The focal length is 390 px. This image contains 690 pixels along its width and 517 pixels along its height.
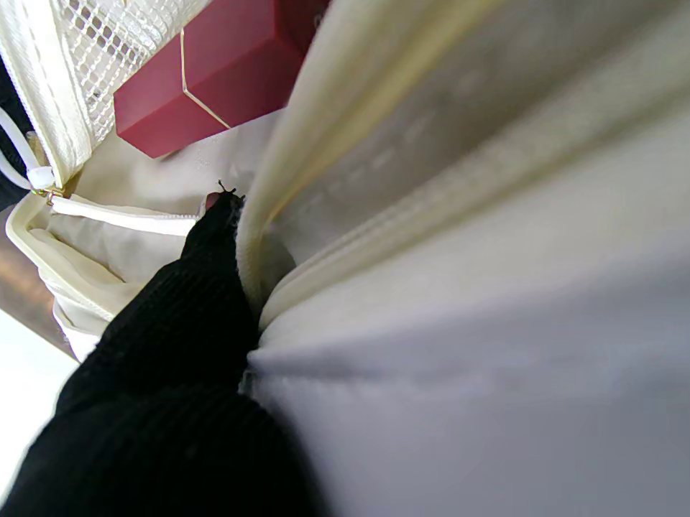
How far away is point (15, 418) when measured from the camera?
32.2cm

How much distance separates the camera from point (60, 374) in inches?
13.70

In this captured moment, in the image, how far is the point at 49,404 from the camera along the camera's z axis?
0.335 meters

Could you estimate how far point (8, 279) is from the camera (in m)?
0.362

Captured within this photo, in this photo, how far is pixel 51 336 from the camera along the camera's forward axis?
0.358 metres

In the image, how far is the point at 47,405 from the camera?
1.097 feet

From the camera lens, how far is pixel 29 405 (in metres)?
0.330

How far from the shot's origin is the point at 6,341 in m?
0.342

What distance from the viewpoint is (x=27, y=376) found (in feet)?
1.108

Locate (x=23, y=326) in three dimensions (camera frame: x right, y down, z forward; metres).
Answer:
(-0.313, 0.066, 0.352)
